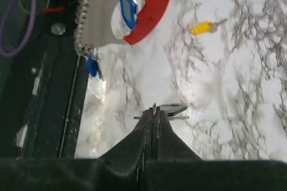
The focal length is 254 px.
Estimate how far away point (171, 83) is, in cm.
49.1
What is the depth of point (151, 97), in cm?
47.9
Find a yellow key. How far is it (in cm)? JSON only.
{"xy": [204, 27], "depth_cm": 54.3}
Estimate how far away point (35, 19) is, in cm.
53.5
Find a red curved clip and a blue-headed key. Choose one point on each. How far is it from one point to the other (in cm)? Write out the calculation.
Red curved clip: at (155, 4), depth ≈ 25.2 cm
Blue-headed key: at (127, 7), depth ≈ 23.6 cm
Gap across the image ≈ 2.6 cm
Depth gap = 25.2 - 23.6 = 1.6 cm
Distance = sqrt(gap across the image^2 + depth gap^2) = sqrt(2.6^2 + 1.6^2) = 3.1 cm
